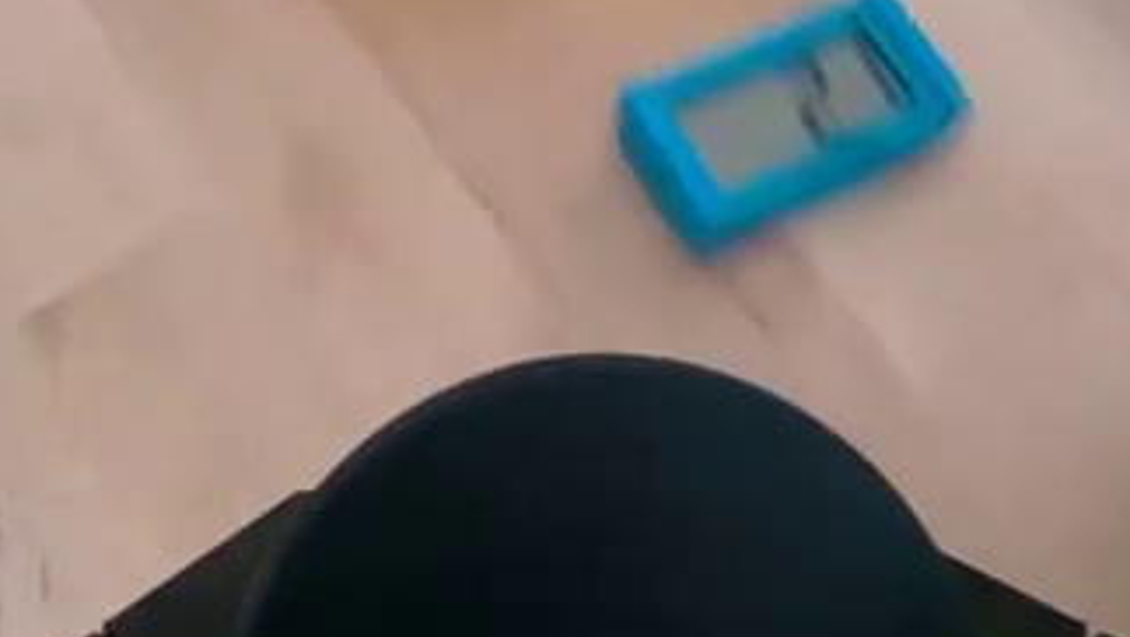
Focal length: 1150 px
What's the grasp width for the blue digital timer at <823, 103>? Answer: about 35 mm
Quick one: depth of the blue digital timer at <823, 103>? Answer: about 229 mm
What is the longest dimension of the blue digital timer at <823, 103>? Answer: about 63 mm
